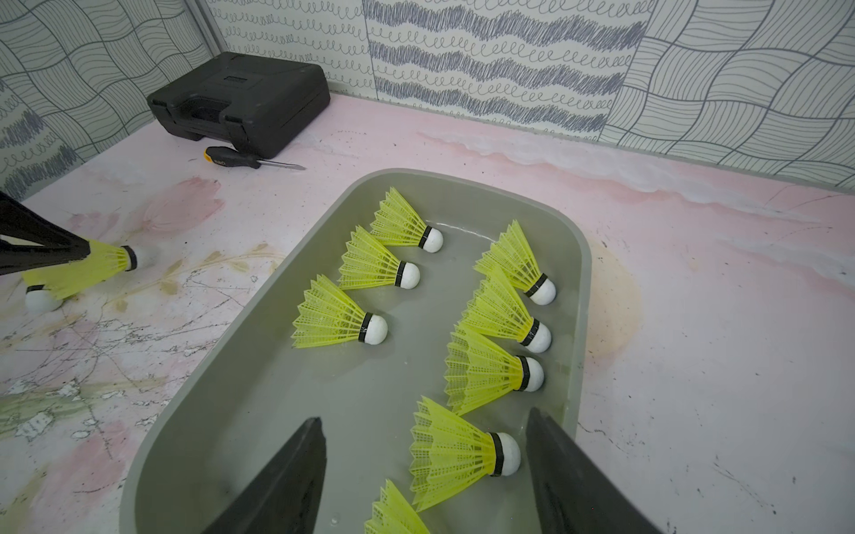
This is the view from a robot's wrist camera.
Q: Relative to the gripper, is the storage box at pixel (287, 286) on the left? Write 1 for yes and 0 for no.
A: 1
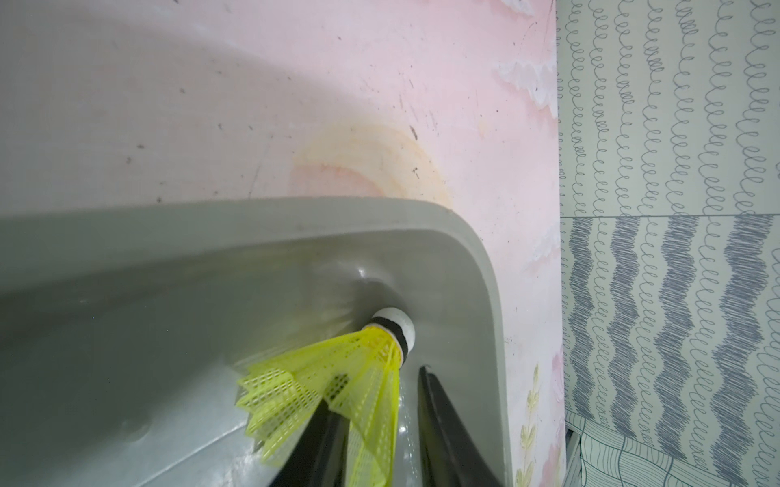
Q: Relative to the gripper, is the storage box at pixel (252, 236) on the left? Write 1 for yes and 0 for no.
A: 1
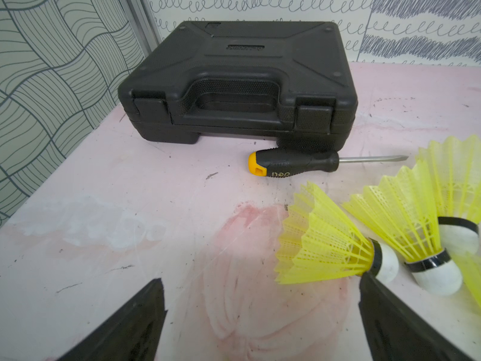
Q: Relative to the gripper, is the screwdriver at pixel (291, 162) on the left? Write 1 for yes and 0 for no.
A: 0
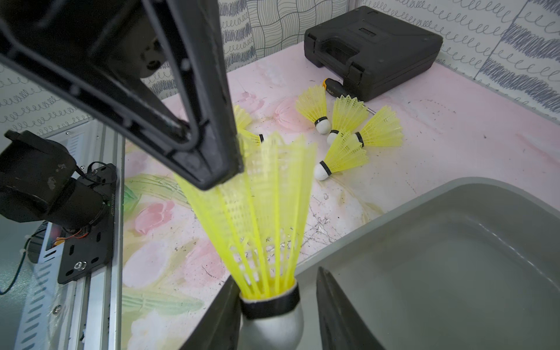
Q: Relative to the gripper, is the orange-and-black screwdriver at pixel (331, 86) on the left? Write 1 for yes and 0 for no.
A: 0
